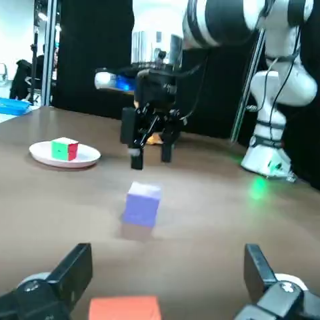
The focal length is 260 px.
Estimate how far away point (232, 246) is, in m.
0.486
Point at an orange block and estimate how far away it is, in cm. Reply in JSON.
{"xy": [125, 310], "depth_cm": 23.1}
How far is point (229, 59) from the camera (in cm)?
157.2
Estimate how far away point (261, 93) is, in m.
1.008
